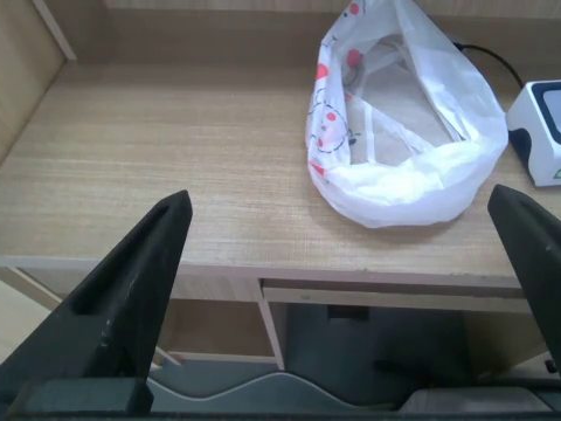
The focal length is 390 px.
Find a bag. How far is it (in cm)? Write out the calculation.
Location: (408, 130)
Endpoints: (309, 114), (504, 114)
Apparent size = 504 - 309 = 195 px
Real size ~ 23.0 cm
Distance = focal length * real size / apparent size = 390 * 23.0 / 195 = 46.0 cm
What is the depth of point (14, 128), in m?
0.48
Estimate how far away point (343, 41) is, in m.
0.50
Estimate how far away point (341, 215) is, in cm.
42.2
